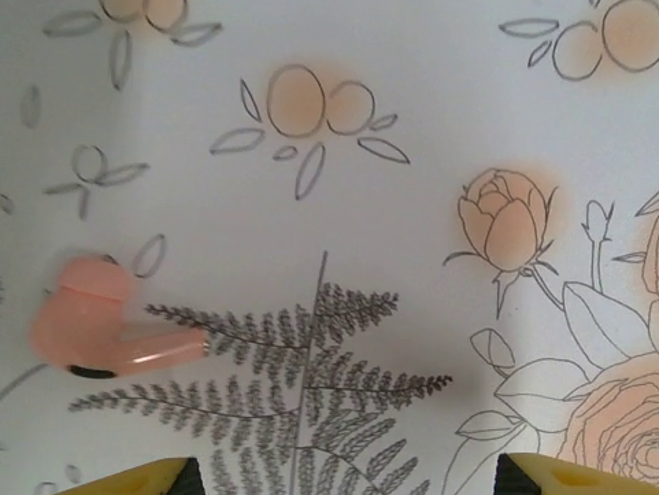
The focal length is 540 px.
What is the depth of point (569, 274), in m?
0.101
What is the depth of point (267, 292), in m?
0.105
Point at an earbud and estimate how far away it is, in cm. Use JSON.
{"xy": [76, 332], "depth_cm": 9.7}
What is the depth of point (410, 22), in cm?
9.5
